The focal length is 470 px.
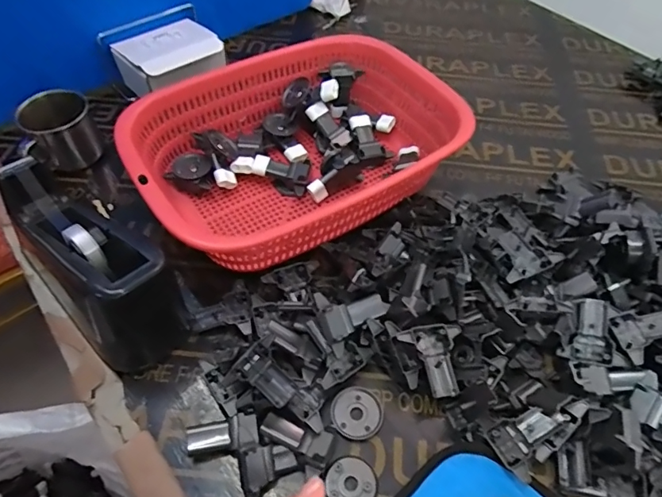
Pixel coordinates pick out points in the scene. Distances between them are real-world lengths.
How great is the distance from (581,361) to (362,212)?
245 millimetres

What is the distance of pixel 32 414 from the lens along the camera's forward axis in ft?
1.79

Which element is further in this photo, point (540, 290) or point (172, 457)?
point (540, 290)

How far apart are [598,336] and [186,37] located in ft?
2.01

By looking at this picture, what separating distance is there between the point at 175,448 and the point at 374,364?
0.18 metres

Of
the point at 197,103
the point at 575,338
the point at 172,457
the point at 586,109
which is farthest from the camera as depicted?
the point at 586,109

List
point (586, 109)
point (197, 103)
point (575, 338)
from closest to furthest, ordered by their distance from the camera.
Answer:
point (575, 338) → point (197, 103) → point (586, 109)

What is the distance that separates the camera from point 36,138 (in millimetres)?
520

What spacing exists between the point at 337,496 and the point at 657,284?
13.42 inches

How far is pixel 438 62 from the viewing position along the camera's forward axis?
737 mm

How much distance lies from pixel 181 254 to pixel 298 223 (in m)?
0.16

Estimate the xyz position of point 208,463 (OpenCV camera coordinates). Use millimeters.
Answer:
(-100, 175, 387)

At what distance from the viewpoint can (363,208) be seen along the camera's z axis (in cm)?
47.6

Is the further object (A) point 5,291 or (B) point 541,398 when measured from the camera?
(A) point 5,291

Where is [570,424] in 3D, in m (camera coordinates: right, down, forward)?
(0.191, 0.140, 0.378)

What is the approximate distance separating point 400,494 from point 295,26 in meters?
0.72

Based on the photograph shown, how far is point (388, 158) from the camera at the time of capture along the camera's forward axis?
570 mm

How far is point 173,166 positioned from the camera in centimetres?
54.1

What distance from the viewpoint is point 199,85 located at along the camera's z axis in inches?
20.96

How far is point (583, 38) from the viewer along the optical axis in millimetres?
795

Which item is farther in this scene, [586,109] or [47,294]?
[586,109]

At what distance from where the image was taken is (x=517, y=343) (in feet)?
1.41

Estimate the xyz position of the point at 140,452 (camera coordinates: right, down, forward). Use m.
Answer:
(-0.151, 0.161, 0.374)
